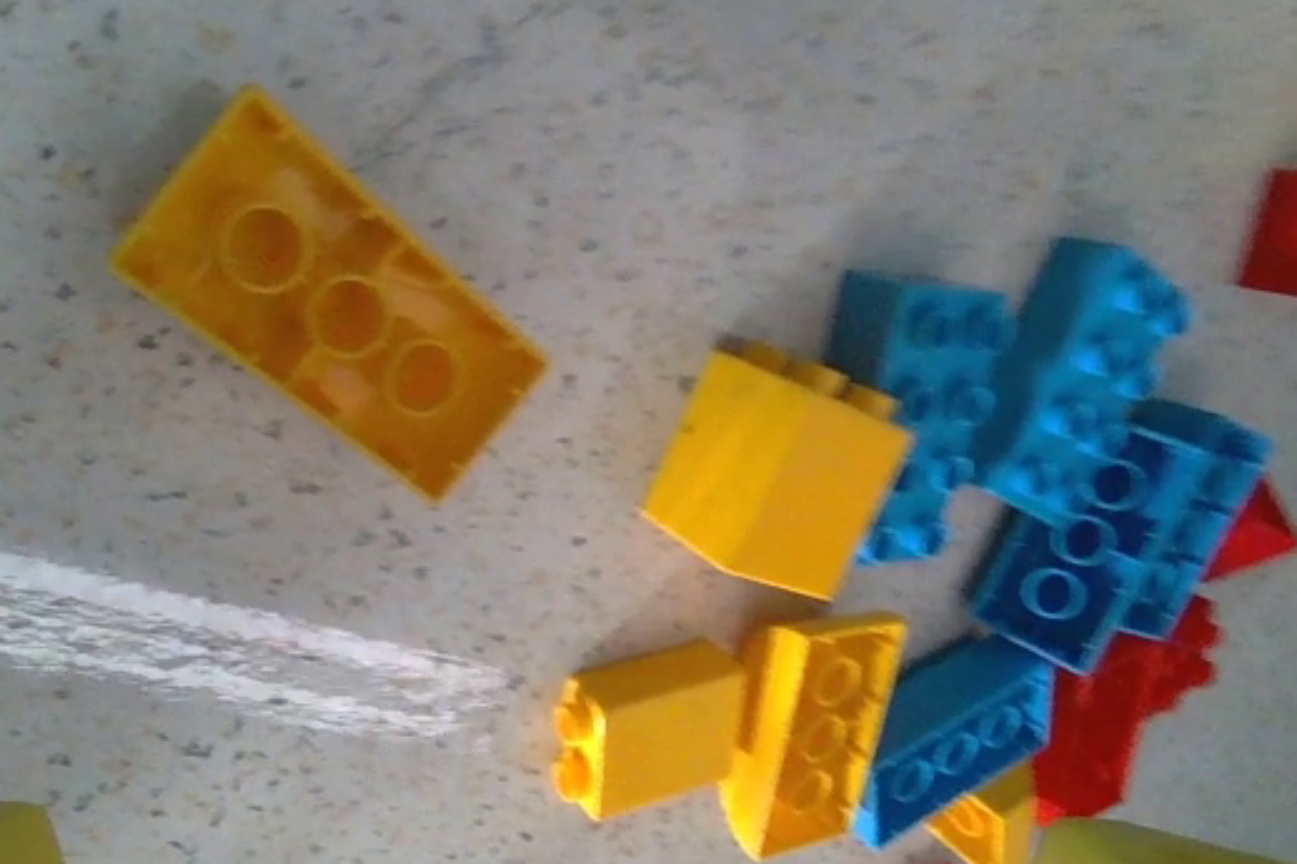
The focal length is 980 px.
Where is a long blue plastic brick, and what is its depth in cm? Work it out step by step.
Position in the image: (970, 707)
Edge pixels: (907, 675), (976, 788)
Size in the image = √((976 − 907)² + (788 − 675)²) = 132 px
Actual size ≈ 3.8 cm
Distance = focal length × actual size / size in the image = 980 × 3.8 / 132 = 28.2 cm
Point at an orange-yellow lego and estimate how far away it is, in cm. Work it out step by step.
Position in the image: (264, 244)
Edge pixels: (175, 171), (497, 426)
Size in the image = √((497 − 175)² + (426 − 171)²) = 411 px
Actual size ≈ 6.3 cm
Distance = focal length × actual size / size in the image = 980 × 6.3 / 411 = 15.0 cm
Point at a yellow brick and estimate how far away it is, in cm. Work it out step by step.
Position in the image: (647, 725)
Edge pixels: (559, 754), (742, 704)
Size in the image = √((742 − 559)² + (754 − 704)²) = 190 px
Actual size ≈ 4.4 cm
Distance = focal length × actual size / size in the image = 980 × 4.4 / 190 = 22.7 cm
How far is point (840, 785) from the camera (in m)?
0.249
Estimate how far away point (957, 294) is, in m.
0.203
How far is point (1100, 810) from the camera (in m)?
0.309
